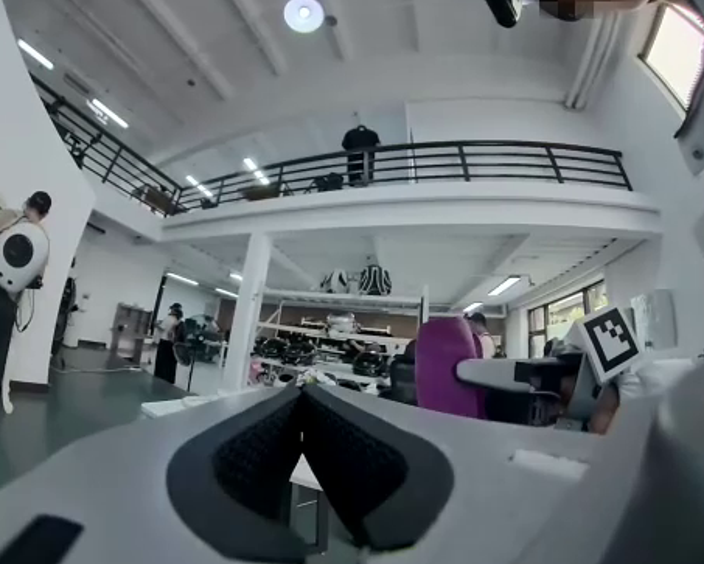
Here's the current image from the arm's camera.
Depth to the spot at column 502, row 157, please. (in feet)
8.7 feet

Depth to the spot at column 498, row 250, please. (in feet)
11.4 feet

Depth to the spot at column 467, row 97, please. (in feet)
10.2 feet

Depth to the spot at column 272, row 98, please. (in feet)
13.4 feet

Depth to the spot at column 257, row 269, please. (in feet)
9.2 feet

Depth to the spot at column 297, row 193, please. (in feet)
11.6 feet

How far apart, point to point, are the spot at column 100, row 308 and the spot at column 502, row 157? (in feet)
24.4 feet

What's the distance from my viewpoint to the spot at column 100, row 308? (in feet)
10.2 feet

